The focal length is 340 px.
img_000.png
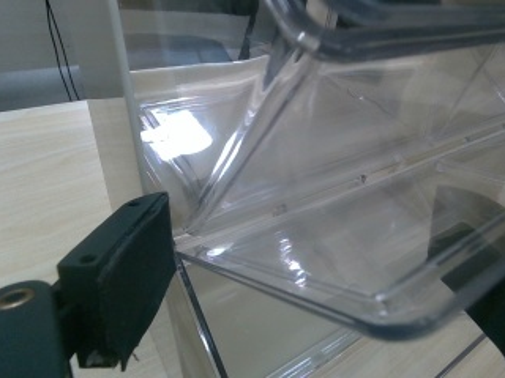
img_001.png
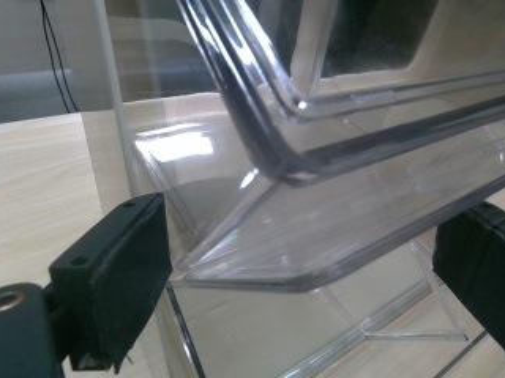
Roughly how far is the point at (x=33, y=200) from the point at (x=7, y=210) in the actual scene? My estimate is 20 mm.
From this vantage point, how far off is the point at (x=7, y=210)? It's about 292 mm away.
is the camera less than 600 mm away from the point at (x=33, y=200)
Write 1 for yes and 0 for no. 1
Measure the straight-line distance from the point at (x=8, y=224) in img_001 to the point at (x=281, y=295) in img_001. ~225 mm
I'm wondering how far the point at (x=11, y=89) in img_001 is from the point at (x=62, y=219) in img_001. About 1395 mm apart.
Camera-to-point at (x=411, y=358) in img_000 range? That's 218 mm.
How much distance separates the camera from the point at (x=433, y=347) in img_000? The point at (x=433, y=347) in img_000 sits about 225 mm away.
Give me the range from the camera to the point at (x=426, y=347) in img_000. Maybe 224 mm.
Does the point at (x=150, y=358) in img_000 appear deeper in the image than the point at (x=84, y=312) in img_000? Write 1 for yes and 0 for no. 1
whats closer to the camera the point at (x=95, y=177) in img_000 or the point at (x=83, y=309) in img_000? Should be the point at (x=83, y=309) in img_000.
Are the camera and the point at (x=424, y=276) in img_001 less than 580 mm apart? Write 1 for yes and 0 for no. 1
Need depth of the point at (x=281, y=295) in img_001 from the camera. Approximately 260 mm.
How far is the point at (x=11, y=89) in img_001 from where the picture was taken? It's about 1371 mm away.
